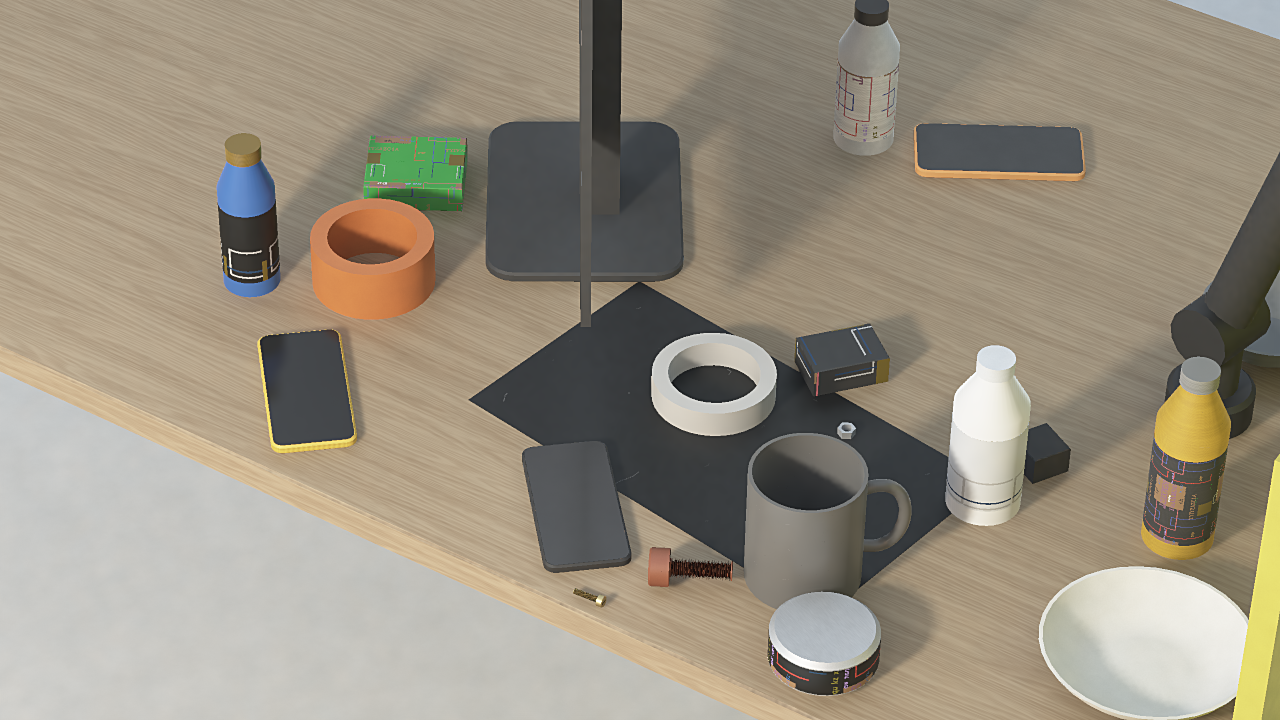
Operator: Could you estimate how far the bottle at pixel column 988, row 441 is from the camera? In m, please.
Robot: Approximately 2.91 metres
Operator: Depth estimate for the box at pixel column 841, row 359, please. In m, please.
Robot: Approximately 3.08 metres
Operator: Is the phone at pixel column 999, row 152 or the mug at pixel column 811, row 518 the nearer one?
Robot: The mug
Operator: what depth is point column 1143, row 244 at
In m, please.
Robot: Approximately 3.25 metres
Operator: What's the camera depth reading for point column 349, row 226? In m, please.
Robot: Approximately 3.20 metres
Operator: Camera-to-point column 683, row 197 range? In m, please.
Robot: Approximately 3.29 metres
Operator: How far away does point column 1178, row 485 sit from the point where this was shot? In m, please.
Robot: Approximately 2.89 metres
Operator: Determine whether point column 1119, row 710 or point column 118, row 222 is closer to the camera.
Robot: Point column 1119, row 710
